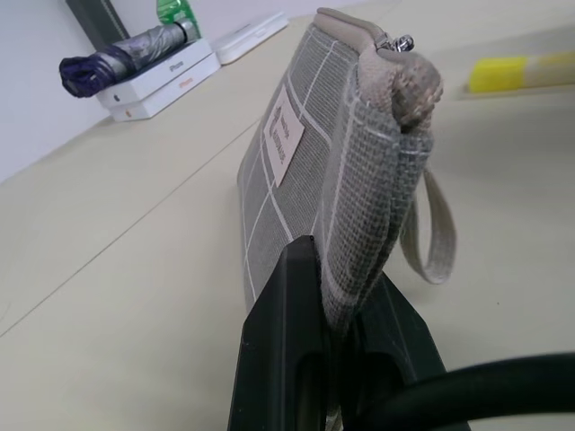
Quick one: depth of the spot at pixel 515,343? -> About 4.4 inches from the camera.
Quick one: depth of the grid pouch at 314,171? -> About 4.7 inches from the camera.
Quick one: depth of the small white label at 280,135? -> About 5.9 inches from the camera.
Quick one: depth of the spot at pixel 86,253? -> About 10.5 inches from the camera.
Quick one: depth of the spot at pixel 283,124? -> About 5.9 inches from the camera.
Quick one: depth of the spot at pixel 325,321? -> About 2.5 inches from the camera.
